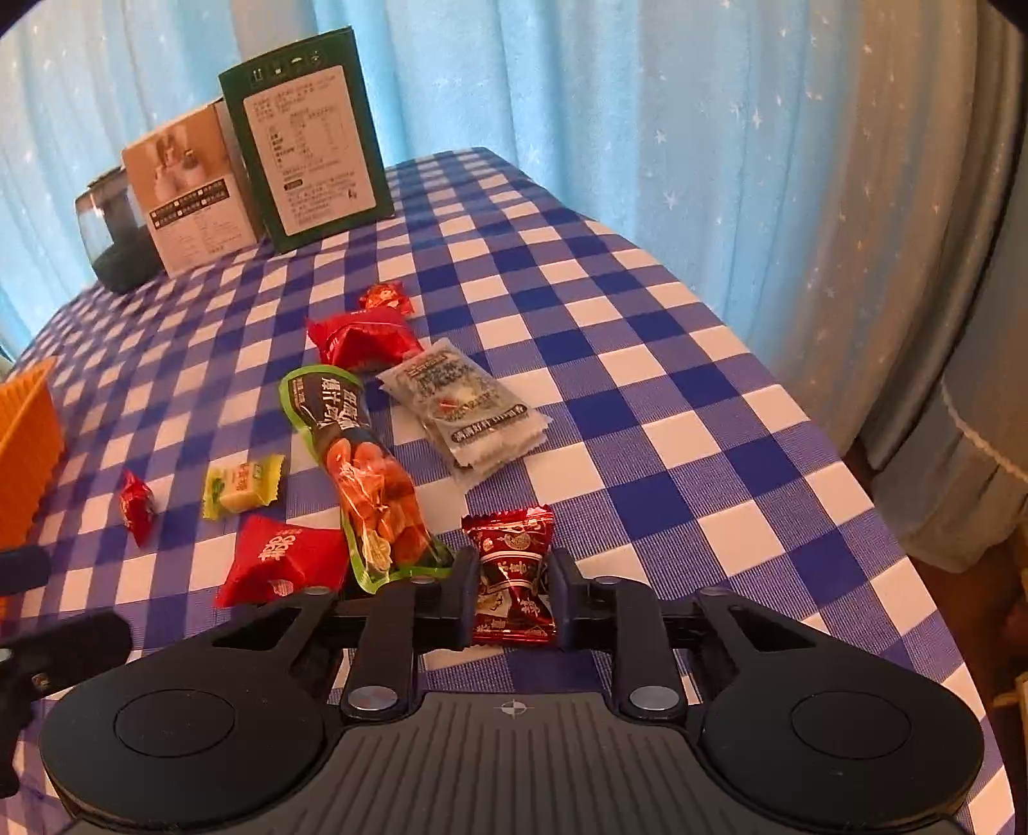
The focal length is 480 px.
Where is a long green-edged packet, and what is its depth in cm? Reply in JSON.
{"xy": [360, 463], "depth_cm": 17.4}
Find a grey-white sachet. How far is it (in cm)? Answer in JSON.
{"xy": [469, 412], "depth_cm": 20.5}
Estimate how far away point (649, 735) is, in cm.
4.9
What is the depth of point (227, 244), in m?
0.450
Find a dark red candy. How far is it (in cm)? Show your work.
Position in the image: (518, 566)
Endpoints: (508, 511), (510, 644)
Size in pixels = √((510 - 508)² + (644 - 511)²) = 133 px
Physical size ≈ 4.2 cm
Distance = focal length × physical size / size in pixels = 480 × 4.2 / 133 = 15.2 cm
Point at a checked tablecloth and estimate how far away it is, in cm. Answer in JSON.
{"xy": [675, 412], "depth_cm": 21.9}
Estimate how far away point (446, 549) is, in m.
0.180
